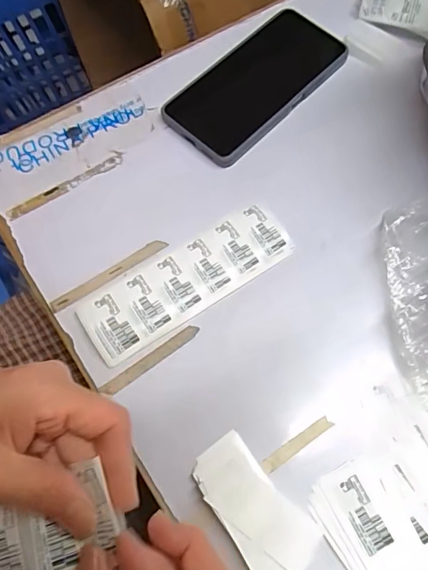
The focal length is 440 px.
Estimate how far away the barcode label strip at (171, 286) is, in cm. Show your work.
Opposite edges: (90, 341), (279, 223)
Actual size parallel to the image plane ≈ 16.4 cm
Apparent size = sqrt((279 - 90)^2 + (341 - 223)^2) = 223 px
Distance = focal length * actual size / apparent size = 440 * 16.4 / 223 = 32.4 cm
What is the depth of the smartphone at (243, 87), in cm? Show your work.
Opposite edges: (191, 143), (320, 27)
Actual size parallel to the image plane ≈ 15.3 cm
Apparent size = sqrt((320 - 191)^2 + (143 - 27)^2) = 173 px
Distance = focal length * actual size / apparent size = 440 * 15.3 / 173 = 38.9 cm
